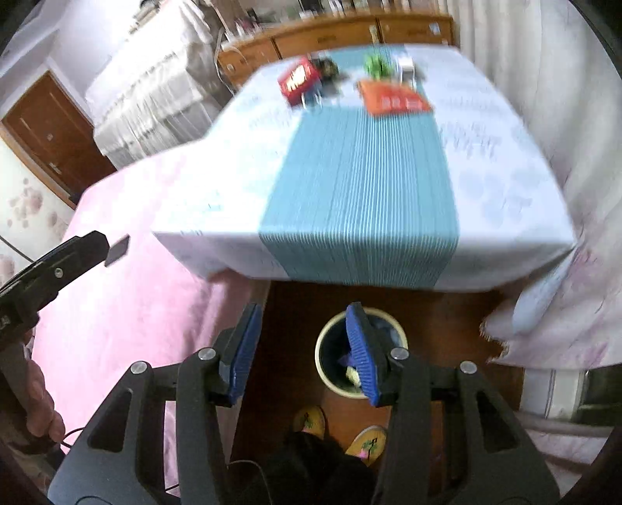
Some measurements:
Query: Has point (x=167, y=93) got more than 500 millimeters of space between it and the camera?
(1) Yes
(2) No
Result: 1
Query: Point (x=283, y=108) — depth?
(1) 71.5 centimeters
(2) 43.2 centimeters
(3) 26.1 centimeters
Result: 2
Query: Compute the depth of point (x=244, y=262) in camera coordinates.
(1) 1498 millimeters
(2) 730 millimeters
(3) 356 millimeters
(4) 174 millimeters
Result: 3
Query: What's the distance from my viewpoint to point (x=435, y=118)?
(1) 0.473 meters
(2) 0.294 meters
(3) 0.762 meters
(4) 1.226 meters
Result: 2
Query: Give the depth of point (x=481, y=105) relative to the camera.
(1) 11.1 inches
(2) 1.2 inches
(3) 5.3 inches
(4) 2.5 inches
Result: 1
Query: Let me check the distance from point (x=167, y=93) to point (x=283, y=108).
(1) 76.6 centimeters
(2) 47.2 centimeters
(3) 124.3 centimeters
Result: 3
